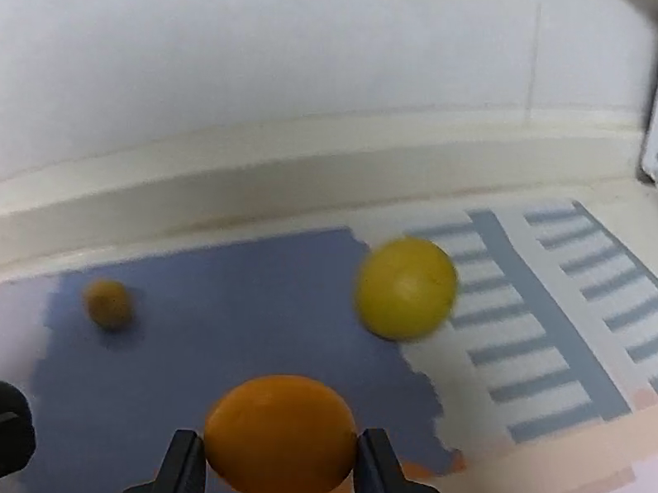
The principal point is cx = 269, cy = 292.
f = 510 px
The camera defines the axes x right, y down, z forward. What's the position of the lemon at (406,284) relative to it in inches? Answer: (2.2, -0.4, 8.8)
